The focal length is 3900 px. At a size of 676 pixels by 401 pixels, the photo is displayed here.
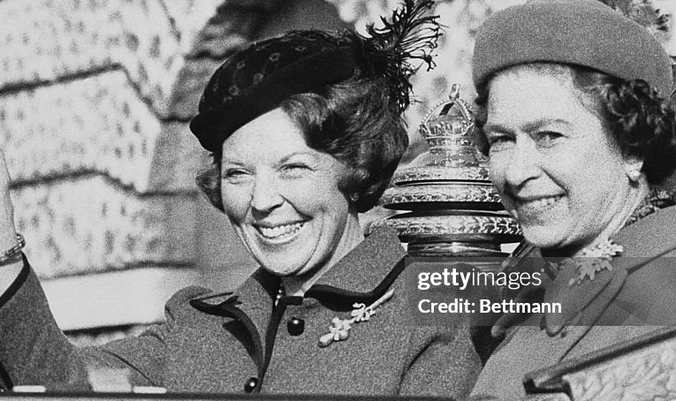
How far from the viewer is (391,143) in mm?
5465

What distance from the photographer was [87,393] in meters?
3.96

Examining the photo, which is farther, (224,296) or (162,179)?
(162,179)

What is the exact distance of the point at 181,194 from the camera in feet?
41.5

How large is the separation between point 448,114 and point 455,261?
69 centimetres

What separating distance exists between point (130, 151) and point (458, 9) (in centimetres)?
298

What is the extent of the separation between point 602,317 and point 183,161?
811 centimetres

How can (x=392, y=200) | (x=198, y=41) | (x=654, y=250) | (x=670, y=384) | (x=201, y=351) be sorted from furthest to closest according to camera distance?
(x=198, y=41) > (x=392, y=200) > (x=201, y=351) > (x=654, y=250) > (x=670, y=384)

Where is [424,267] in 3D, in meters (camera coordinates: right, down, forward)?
(0.12, 0.10, 5.56)

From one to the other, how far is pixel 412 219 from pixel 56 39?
7.10 m

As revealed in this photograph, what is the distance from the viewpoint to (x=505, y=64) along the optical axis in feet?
15.4

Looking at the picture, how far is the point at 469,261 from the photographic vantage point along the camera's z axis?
235 inches

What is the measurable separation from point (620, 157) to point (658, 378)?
1.08 meters

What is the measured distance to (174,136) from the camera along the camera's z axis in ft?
41.3

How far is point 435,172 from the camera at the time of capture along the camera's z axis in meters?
6.31

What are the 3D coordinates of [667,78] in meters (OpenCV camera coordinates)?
(0.40, -0.15, 4.76)

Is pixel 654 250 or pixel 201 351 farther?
pixel 201 351

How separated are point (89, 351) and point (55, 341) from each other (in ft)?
0.79

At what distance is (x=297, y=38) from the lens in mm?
5355

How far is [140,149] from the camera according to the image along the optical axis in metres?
12.6

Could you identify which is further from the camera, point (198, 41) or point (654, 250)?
point (198, 41)

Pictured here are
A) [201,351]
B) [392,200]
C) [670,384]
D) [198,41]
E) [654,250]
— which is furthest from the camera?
[198,41]

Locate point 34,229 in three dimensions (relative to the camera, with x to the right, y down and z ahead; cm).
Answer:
(-105, 10, 1346)
